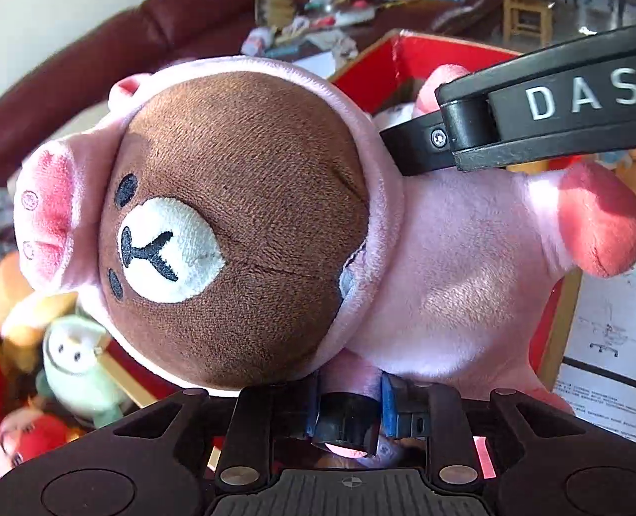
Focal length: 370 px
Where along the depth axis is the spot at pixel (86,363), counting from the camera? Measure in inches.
17.0 inches

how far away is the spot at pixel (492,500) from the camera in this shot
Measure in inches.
1.9 inches

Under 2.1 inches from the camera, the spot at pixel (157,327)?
nope

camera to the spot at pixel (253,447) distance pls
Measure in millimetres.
70 millimetres

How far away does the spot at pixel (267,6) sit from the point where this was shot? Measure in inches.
54.0 inches

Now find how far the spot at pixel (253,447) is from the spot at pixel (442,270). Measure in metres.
0.069 metres

